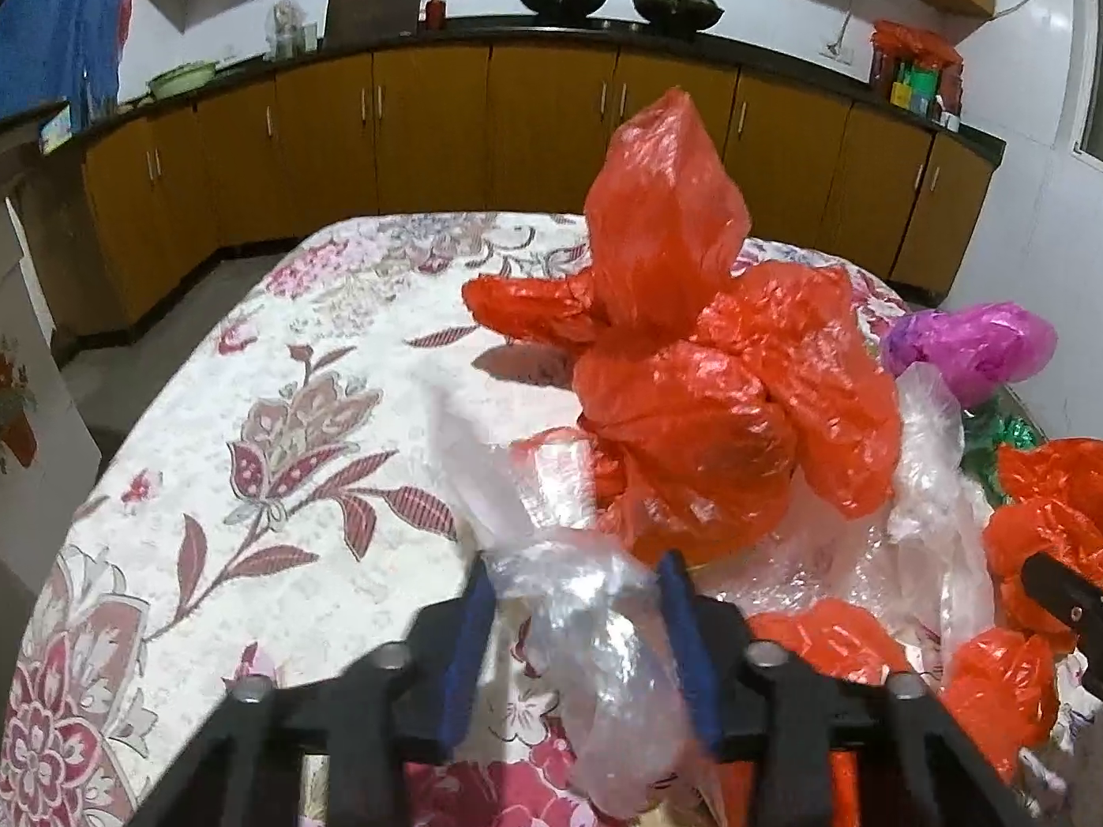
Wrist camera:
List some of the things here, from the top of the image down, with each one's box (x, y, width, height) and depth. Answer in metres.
1. wooden cabinet: [373, 45, 117, 167]; 1.179 m
2. wooden cabinet: [488, 45, 129, 167]; 1.223 m
3. wooden cabinet: [612, 51, 125, 104]; 1.151 m
4. wooden cabinet: [276, 54, 101, 181]; 1.165 m
5. wooden cabinet: [725, 73, 125, 173]; 1.259 m
6. wooden cabinet: [197, 81, 101, 165]; 1.321 m
7. red plastic bag: [585, 88, 166, 252]; 0.134 m
8. wooden cabinet: [816, 104, 116, 174]; 1.299 m
9. wooden cabinet: [891, 134, 102, 166]; 1.286 m
10. red plastic bag: [574, 335, 222, 229]; 0.133 m

